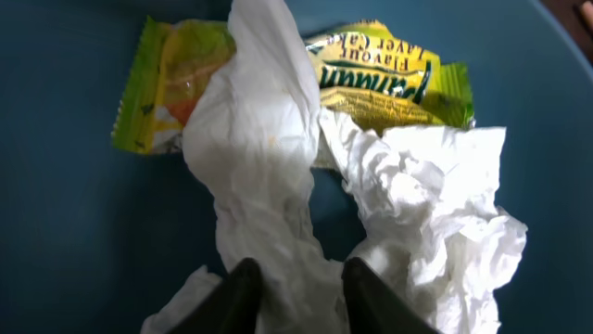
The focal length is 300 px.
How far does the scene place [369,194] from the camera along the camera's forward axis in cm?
10.1

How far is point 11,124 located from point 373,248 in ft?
0.366

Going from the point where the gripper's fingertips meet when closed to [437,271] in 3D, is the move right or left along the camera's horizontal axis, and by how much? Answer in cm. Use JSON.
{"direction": "right", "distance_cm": 4.2}

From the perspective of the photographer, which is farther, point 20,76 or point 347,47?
point 347,47

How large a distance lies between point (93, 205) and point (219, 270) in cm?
4.8

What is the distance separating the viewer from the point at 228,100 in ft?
0.326

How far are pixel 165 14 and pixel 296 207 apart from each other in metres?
0.084

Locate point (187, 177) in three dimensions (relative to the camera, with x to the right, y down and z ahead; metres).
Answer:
(-0.043, 0.004, 0.116)

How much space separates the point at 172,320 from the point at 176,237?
30 mm

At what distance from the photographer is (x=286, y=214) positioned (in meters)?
0.098

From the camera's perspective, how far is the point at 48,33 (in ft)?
0.283

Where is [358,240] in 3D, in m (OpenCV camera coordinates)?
(0.023, 0.029, 0.118)

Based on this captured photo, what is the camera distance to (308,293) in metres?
0.089

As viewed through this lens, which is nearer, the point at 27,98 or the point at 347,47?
the point at 27,98

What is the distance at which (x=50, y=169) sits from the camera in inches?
3.62

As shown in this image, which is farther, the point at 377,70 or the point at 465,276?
the point at 377,70

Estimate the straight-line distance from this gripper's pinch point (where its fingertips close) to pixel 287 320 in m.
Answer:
0.014

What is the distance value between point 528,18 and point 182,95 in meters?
0.121

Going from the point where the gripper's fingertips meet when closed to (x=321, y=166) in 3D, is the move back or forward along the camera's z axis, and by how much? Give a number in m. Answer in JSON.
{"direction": "forward", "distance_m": 0.018}

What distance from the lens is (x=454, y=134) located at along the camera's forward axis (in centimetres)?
9.8

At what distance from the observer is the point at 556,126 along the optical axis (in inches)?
4.11

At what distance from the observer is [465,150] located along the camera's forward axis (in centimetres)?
9.8

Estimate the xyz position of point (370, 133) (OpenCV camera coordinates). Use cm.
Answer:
(2.4, -1.2, 10.3)

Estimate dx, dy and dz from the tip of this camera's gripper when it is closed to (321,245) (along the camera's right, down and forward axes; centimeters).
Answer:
(1.0, -0.4, 2.1)

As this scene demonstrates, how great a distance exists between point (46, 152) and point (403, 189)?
0.110 metres
